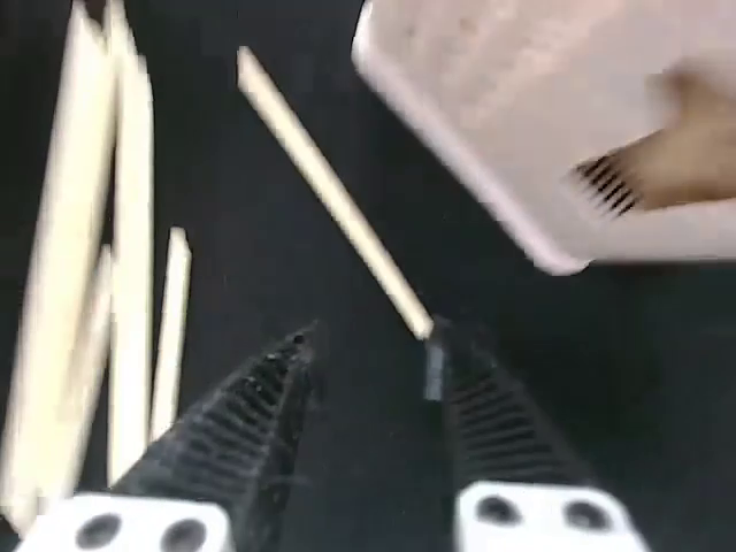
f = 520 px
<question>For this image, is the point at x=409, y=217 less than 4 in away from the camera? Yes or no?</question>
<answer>no</answer>
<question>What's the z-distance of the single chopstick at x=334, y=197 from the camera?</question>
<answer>21.0 cm</answer>
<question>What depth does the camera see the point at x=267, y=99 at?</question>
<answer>20.5 cm</answer>
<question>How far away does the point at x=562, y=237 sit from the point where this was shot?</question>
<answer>21.3 cm</answer>
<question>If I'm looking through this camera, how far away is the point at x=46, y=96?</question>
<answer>19.4 cm</answer>
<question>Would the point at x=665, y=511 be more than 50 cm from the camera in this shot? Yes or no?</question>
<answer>no</answer>
